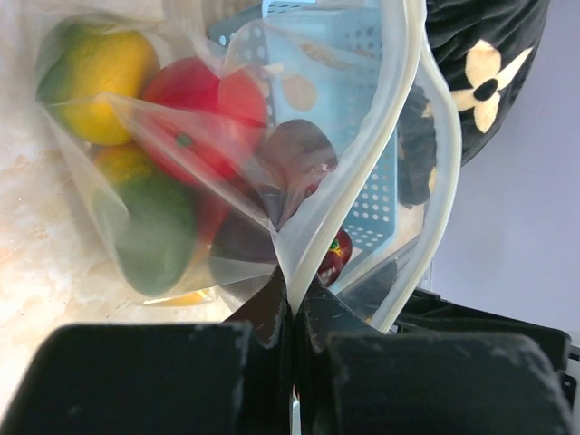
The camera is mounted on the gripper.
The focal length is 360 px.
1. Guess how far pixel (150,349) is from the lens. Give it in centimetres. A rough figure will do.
about 3 centimetres
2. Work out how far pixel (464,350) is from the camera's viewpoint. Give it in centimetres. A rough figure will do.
about 3 centimetres
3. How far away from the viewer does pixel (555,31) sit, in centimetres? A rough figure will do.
about 60 centimetres
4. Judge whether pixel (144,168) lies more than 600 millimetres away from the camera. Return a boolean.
false
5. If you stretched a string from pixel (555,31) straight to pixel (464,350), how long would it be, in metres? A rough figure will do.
about 0.79 metres
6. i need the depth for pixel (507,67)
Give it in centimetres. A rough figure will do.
about 45 centimetres
